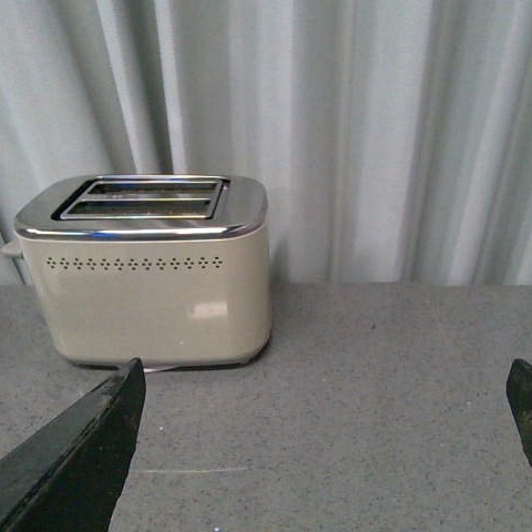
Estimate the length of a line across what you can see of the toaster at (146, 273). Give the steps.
Actual size ≈ 24.2 cm
Endpoints: (29, 273), (268, 273)
Size in pixels = 268 - 29 = 239 px
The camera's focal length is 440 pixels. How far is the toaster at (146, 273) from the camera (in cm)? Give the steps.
Distance = focal length * actual size / size in pixels = 440 * 24.2 / 239 = 44.6 cm
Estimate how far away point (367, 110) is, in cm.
56.9
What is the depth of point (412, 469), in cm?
39.6
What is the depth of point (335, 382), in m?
0.49
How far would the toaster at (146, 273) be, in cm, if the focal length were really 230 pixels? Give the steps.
Distance = focal length * actual size / size in pixels = 230 * 24.2 / 239 = 23.3 cm
